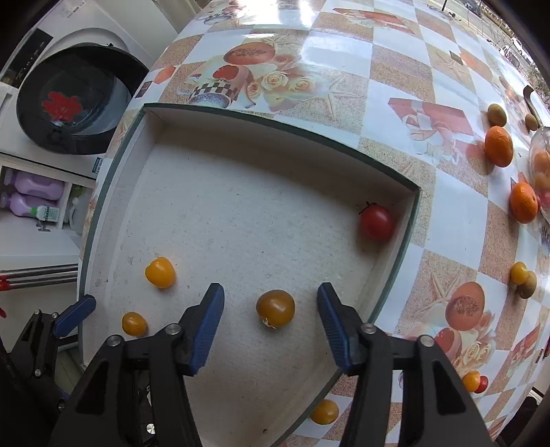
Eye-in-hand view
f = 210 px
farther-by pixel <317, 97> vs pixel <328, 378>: 0.040 m
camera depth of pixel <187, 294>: 0.144 m
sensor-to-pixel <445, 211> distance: 0.116 m
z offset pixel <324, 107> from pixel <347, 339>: 0.065 m
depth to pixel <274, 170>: 0.138 m
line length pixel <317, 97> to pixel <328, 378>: 0.193 m
